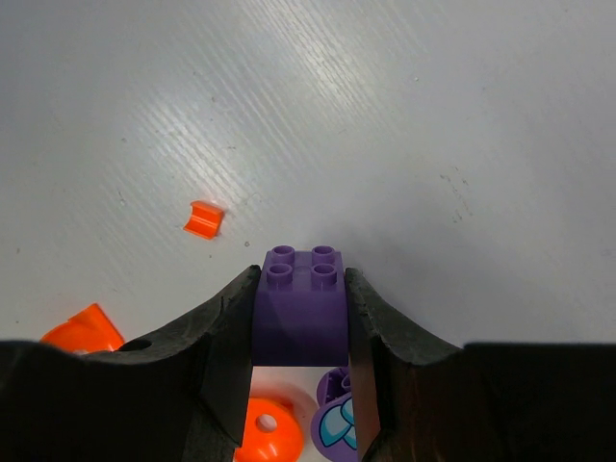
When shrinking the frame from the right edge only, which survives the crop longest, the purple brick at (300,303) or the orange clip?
The orange clip

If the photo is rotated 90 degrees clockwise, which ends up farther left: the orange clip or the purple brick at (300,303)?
The purple brick

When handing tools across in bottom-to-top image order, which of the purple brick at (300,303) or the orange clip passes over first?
The purple brick

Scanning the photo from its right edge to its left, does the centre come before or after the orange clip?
Before

